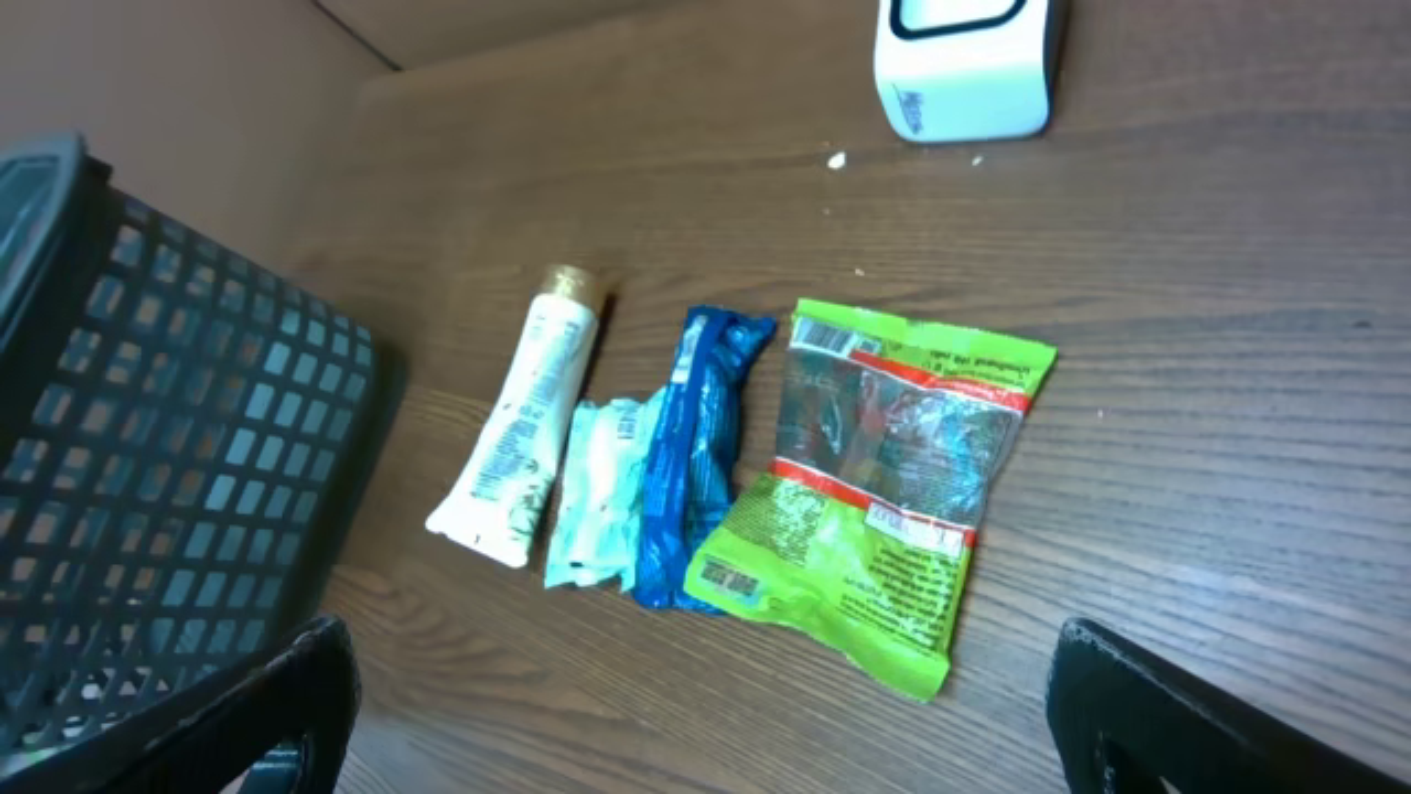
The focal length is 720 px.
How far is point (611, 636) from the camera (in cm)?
44.6
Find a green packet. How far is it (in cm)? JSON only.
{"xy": [834, 554], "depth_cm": 35.2}
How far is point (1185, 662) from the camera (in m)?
0.288
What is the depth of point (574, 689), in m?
0.448
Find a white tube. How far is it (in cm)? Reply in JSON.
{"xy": [488, 514], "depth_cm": 48.4}
